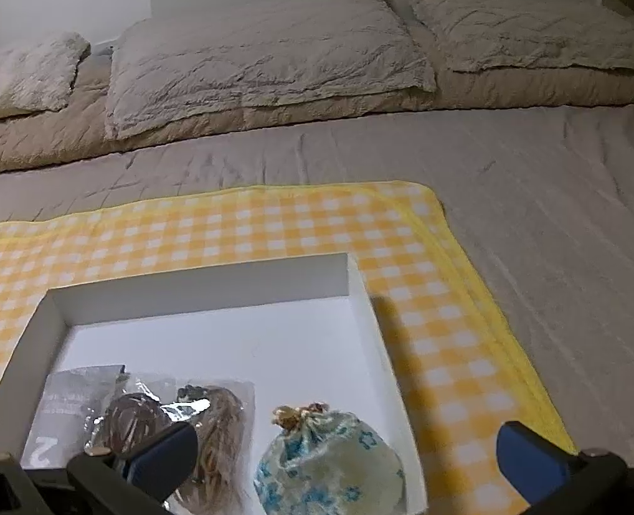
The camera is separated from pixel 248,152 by 82 cm.
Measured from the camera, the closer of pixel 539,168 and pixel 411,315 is pixel 411,315.
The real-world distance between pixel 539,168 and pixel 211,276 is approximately 58 cm.
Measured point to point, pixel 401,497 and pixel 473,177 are 55 cm apart.
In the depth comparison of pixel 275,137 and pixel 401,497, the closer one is pixel 401,497.
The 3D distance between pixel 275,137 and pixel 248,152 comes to 8 cm.
